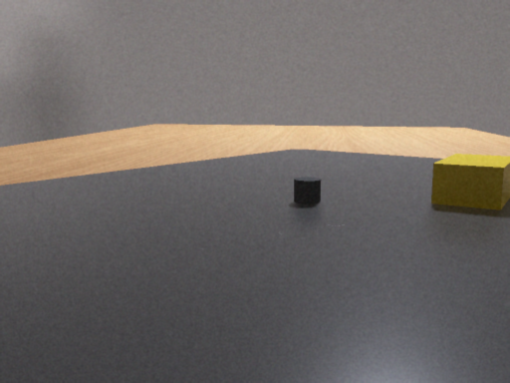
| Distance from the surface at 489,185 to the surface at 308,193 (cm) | 9.7 |
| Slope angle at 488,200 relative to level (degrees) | 90 |
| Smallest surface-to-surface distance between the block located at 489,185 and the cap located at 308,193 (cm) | 6.2 |
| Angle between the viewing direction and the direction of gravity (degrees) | 81 |
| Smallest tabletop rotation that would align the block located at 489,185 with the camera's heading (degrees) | 30 |
